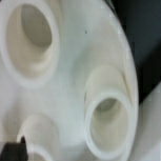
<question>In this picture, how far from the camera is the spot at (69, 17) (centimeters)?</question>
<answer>10.6 cm or so.</answer>
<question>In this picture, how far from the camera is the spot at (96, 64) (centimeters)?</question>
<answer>11.5 cm or so.</answer>
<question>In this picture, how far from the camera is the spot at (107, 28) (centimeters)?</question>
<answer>10.4 cm or so.</answer>
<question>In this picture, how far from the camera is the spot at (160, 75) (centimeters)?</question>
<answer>12.8 cm or so.</answer>
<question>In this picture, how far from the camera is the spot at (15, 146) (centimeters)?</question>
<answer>7.7 cm or so.</answer>
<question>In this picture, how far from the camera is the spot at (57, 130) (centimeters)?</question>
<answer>13.7 cm or so.</answer>
